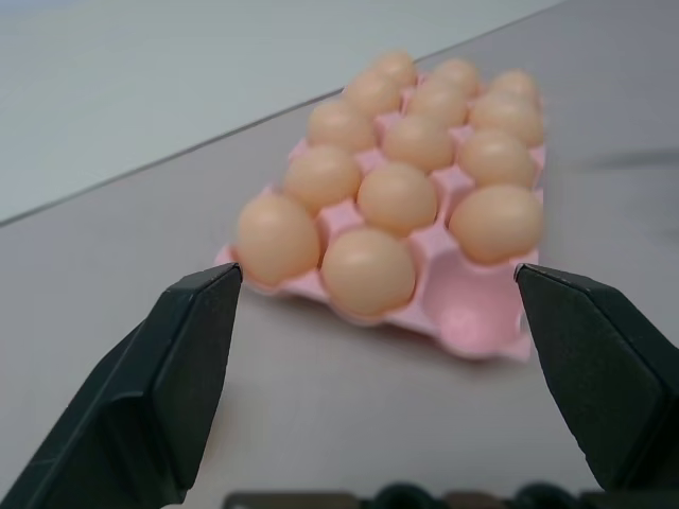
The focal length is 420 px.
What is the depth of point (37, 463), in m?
0.05
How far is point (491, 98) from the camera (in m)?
0.25
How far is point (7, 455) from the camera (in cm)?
15.2
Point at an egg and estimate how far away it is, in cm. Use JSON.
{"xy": [368, 275], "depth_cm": 16.6}
